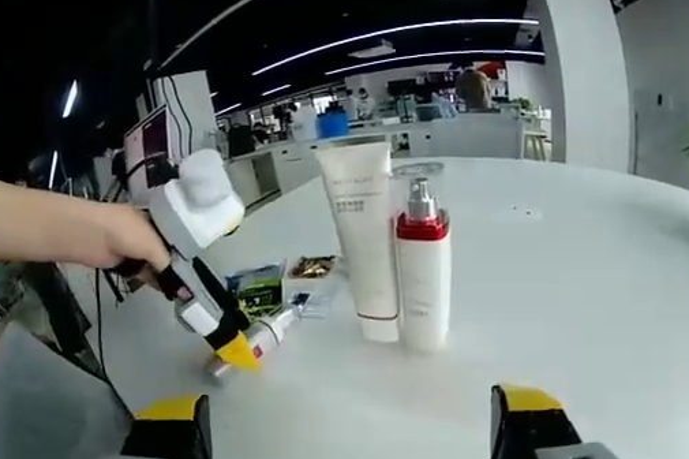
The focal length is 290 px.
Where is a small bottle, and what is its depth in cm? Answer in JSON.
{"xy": [423, 226], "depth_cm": 19.8}
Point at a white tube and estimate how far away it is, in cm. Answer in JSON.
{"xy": [356, 171], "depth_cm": 20.7}
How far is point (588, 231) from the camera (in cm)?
37.7
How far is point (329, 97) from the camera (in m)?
4.999
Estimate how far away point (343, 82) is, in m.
4.874
